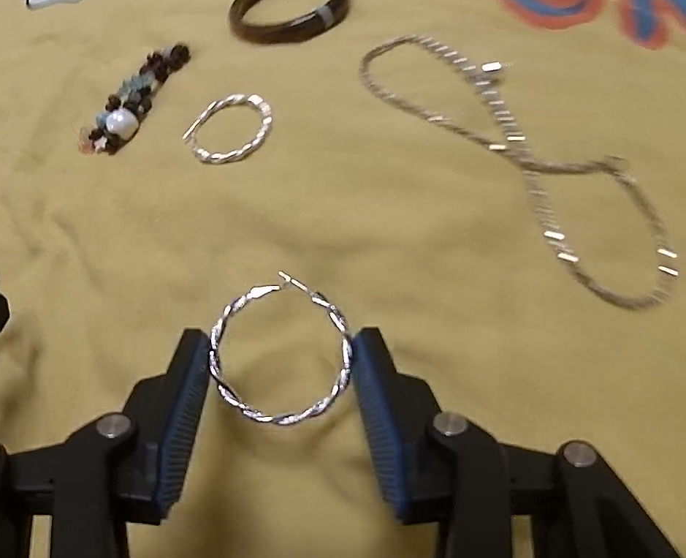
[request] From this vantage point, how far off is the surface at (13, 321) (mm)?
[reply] 168
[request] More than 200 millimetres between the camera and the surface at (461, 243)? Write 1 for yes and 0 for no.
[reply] 0
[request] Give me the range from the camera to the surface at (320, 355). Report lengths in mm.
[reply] 144
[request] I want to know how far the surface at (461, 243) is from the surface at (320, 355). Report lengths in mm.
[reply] 62
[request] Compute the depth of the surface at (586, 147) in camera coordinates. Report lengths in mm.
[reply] 165
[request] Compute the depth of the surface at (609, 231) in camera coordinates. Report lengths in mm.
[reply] 149
